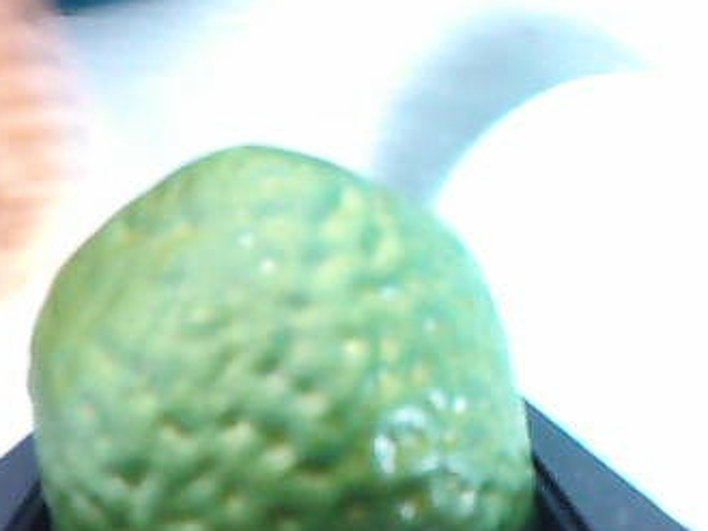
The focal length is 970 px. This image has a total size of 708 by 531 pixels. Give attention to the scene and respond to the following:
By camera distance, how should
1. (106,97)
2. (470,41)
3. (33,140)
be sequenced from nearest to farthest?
(33,140) → (106,97) → (470,41)

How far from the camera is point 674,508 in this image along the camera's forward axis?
352 millimetres

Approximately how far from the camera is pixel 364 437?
8.1 cm

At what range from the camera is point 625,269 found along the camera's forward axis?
1.112ft

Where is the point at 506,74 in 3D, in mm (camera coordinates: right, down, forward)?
(50, -63, 320)

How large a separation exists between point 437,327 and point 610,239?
0.26m

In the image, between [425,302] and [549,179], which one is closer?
[425,302]

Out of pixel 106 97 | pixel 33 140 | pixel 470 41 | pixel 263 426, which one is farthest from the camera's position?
pixel 470 41

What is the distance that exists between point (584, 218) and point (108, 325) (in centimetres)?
26.7

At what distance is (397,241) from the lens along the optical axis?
91 millimetres

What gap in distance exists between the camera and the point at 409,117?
0.31 metres

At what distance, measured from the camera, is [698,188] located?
34.5 cm

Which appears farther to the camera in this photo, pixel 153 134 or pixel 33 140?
pixel 153 134

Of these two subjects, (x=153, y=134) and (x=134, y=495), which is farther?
(x=153, y=134)

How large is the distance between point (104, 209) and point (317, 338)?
216 mm

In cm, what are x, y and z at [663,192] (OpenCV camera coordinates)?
(10.6, -2.5, 34.1)

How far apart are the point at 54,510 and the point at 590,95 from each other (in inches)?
10.76

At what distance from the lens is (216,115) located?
29.3 cm

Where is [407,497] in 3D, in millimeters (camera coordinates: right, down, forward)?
(4, 19, 82)

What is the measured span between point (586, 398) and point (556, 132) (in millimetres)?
90

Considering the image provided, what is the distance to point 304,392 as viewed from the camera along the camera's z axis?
80 millimetres

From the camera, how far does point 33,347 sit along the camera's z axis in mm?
94

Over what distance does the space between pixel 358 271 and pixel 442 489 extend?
0.02 metres
